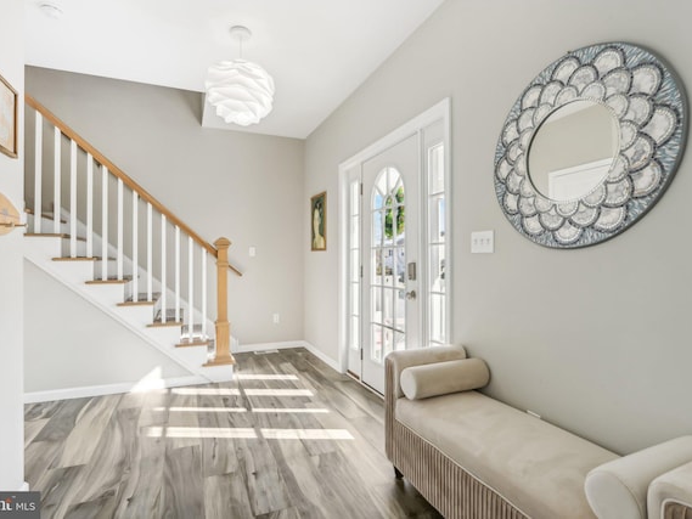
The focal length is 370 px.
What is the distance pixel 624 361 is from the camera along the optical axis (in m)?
1.37

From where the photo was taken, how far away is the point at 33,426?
252cm

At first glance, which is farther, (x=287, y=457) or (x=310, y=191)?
(x=310, y=191)

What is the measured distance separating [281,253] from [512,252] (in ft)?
11.2

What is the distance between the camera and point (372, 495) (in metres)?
1.79

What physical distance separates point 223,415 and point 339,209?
2.14 meters

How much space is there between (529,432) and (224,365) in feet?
9.15

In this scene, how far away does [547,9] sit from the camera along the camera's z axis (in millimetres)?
1668

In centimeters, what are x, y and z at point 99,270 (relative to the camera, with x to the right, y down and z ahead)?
(-222, 10, 334)

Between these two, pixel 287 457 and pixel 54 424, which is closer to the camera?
pixel 287 457

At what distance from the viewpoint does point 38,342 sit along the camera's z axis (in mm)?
2978

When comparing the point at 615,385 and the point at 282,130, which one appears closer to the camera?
the point at 615,385

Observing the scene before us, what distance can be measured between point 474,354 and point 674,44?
5.02 ft

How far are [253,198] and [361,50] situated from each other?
94.2 inches

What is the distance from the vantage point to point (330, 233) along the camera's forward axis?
4039 mm

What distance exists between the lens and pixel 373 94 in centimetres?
315

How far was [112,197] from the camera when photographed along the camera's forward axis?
4.12 m

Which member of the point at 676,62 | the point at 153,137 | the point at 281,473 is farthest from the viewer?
the point at 153,137

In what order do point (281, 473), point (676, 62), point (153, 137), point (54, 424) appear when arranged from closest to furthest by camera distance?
point (676, 62), point (281, 473), point (54, 424), point (153, 137)

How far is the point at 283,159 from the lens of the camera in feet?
15.8

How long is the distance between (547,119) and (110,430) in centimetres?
313

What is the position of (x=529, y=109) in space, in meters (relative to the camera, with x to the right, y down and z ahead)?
(0.85, -0.69, 1.72)

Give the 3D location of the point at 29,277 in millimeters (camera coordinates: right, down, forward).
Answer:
(-2508, 144, 2943)
